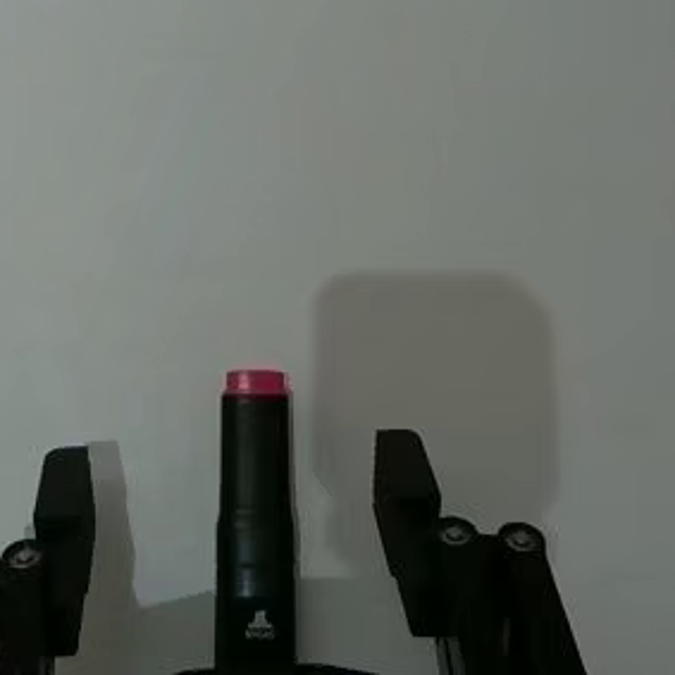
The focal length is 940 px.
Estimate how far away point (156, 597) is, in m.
0.19
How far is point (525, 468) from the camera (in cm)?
19.9
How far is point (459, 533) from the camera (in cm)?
14.8
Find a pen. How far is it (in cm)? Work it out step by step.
Position in the image: (258, 461)
Edges: (218, 518), (294, 518)
Size in pixels = 294 - 218 = 76 px
Physical size: about 1.5 cm
Depth = focal length * physical size / size in pixels = 940 * 1.5 / 76 = 18.6 cm
